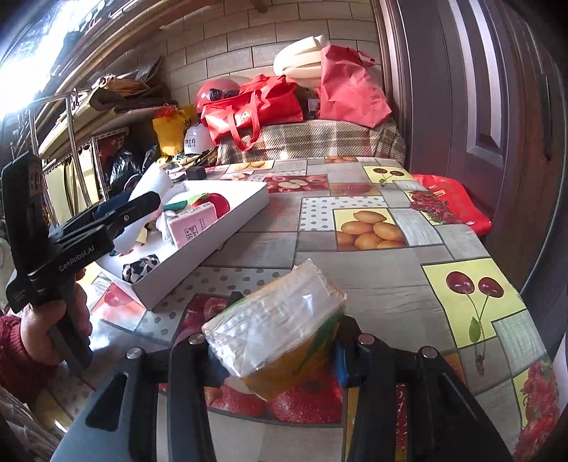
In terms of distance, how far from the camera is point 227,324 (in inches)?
3.18

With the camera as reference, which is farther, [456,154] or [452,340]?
[456,154]

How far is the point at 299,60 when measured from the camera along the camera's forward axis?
2.100ft

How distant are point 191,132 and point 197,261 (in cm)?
91.7

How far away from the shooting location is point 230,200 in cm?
43.8

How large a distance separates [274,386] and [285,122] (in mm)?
852

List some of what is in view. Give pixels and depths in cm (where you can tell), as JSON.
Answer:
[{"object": "pink packet", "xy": [192, 227], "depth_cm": 29.0}, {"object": "yellow tissue pack", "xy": [280, 331], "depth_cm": 7.7}, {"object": "red cushion", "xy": [451, 206]}]

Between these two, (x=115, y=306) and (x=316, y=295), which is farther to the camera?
(x=115, y=306)

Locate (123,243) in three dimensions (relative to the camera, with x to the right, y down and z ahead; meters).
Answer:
(-0.154, 0.002, 0.173)

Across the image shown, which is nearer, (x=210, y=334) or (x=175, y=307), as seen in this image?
(x=210, y=334)

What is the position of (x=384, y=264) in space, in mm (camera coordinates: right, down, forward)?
(122, 28, 239)

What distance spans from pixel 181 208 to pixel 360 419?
1.345 feet

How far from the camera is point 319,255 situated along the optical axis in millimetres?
272

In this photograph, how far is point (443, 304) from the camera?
17.1cm

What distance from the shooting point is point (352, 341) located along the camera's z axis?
0.081 m

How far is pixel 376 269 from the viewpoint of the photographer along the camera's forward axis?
0.235m

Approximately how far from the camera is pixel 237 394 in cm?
13.4

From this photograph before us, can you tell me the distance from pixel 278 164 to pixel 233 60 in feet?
2.651
